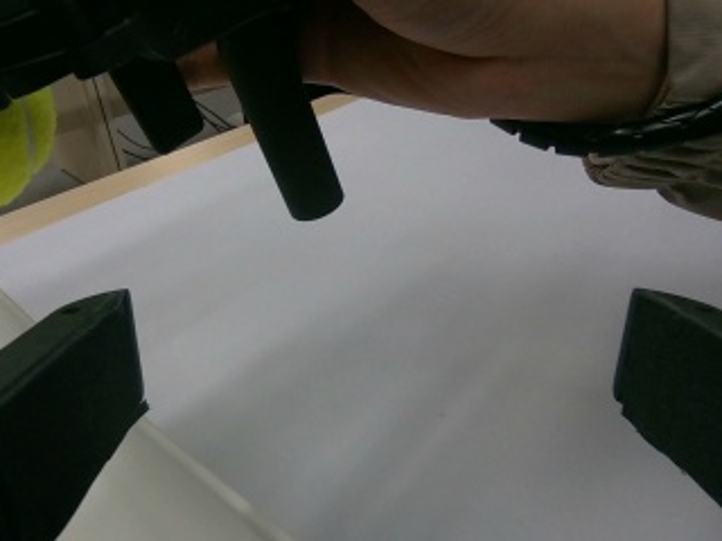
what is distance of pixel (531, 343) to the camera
30.9 centimeters
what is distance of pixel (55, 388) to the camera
6.3 centimeters
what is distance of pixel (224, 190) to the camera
46.5 centimeters
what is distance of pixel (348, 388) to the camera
27.4 centimeters
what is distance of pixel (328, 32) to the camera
16.6 centimeters
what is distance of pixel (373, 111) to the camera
66.8 centimeters
